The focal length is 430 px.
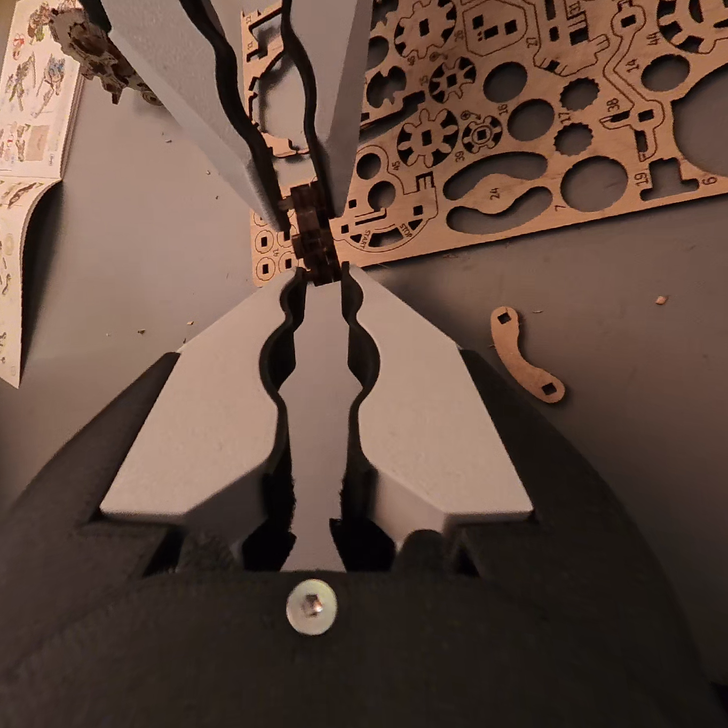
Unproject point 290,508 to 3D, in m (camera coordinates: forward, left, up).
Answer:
(0.176, 0.030, -0.055)

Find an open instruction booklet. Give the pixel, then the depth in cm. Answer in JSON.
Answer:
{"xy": [8, 183], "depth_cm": 28.7}

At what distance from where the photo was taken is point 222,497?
0.07 metres

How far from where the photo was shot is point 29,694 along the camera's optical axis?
46 mm

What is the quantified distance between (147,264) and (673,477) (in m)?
0.24

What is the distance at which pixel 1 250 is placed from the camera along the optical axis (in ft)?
0.89

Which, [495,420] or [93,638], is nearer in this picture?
[93,638]

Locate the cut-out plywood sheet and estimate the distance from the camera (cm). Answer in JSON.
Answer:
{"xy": [590, 45], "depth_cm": 12.3}

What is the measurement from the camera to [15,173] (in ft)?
0.97

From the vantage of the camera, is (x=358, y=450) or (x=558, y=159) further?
(x=558, y=159)

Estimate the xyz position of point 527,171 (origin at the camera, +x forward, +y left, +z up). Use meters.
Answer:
(0.134, -0.051, 0.062)

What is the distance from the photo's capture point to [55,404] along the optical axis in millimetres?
262

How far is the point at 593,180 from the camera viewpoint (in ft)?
0.42

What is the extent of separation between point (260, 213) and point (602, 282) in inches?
3.95

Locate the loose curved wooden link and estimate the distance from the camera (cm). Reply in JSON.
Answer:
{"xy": [515, 358], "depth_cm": 13.6}

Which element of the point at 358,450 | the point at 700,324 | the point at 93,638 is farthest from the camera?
the point at 700,324

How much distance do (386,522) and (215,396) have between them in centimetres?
3.9

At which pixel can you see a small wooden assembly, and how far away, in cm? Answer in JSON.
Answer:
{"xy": [91, 50], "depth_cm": 18.1}

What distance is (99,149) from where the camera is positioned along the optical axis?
0.805 feet

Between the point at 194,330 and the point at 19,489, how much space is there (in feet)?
0.63

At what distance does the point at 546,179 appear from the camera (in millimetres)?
129
